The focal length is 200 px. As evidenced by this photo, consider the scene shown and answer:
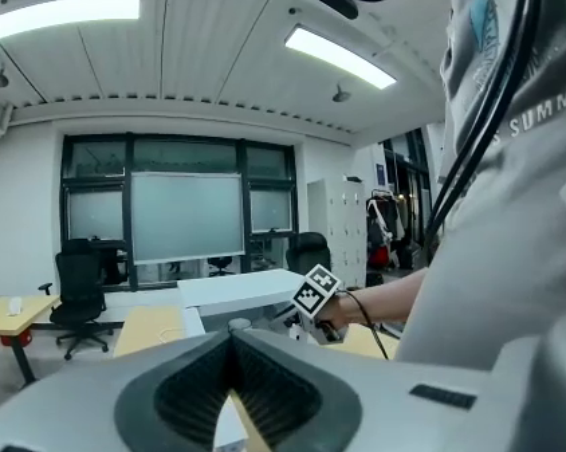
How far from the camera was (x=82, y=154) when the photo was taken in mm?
1892

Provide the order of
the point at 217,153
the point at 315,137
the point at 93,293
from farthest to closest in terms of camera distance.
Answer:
the point at 315,137
the point at 217,153
the point at 93,293

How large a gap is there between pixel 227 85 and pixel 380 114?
8.444ft

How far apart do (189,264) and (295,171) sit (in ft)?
7.902

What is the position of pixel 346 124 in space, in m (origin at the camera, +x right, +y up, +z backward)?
(1.217, 1.840, -3.567)

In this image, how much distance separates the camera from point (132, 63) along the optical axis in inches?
53.58

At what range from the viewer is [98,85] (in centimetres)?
141.9

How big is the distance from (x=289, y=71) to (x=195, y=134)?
5.298 feet

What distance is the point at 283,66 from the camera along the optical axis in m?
1.979

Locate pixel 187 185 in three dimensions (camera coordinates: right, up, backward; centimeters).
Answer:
(-137.3, 60.5, -269.2)

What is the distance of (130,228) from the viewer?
2.191 metres

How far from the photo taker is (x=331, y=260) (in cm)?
309.0

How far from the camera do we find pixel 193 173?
275.3 centimetres

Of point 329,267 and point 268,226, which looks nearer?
point 329,267

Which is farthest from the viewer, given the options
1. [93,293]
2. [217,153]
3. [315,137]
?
[315,137]

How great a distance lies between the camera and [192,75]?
6.030 feet

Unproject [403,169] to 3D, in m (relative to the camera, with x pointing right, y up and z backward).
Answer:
(3.444, 1.569, -5.550)

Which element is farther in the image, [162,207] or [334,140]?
[334,140]

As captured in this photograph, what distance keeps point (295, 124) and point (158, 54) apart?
7.551 ft

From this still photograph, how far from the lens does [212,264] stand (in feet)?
9.559

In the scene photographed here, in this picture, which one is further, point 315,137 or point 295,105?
point 315,137

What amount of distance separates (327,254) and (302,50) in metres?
1.780

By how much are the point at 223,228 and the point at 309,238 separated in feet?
5.239
